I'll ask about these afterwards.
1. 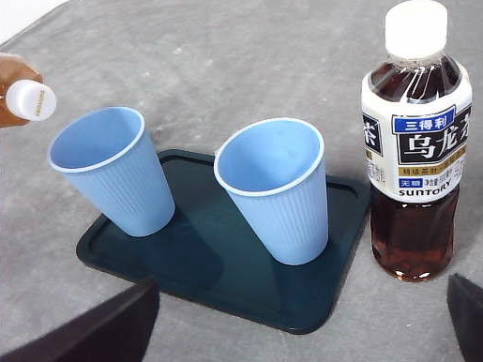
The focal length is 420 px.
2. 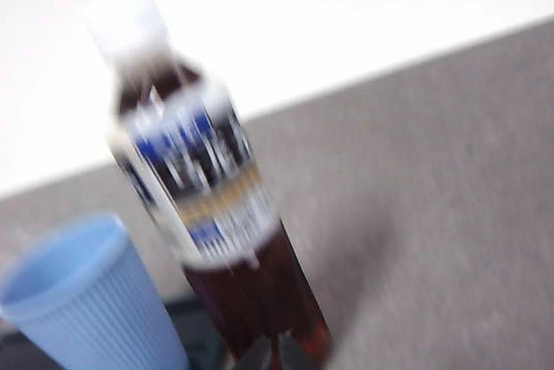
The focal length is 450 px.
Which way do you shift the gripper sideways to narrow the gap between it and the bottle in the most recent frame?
Left
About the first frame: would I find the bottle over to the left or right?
Right
